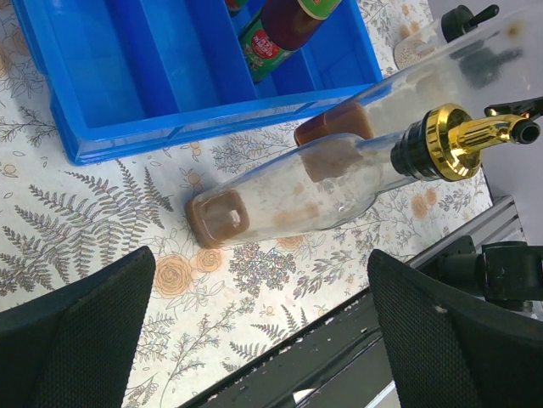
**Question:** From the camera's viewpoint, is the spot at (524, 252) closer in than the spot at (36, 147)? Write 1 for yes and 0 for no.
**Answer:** 0

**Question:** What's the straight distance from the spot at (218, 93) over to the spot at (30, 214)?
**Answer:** Straight line: 216 mm.

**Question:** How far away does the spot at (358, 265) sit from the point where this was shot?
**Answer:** 480 mm from the camera.

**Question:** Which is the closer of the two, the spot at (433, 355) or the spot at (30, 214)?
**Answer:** The spot at (433, 355) is the nearer one.

